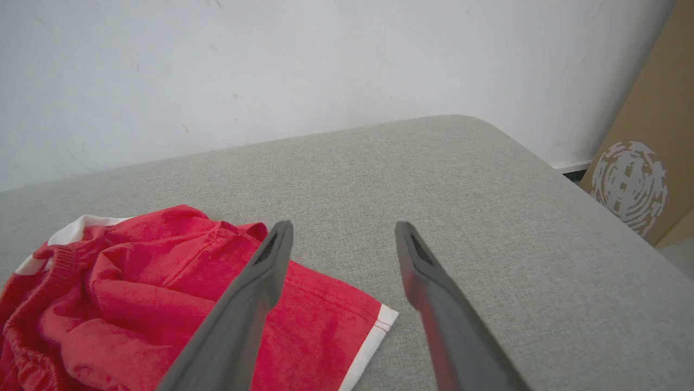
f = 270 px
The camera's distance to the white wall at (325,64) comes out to 0.514 m.
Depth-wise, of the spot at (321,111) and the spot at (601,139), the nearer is the spot at (321,111).
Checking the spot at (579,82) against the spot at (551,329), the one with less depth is the spot at (551,329).
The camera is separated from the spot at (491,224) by 0.252 m.
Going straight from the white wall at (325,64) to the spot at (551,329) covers 0.512 m.
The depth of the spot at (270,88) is 0.529 m.
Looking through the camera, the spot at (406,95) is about 0.575 m away.
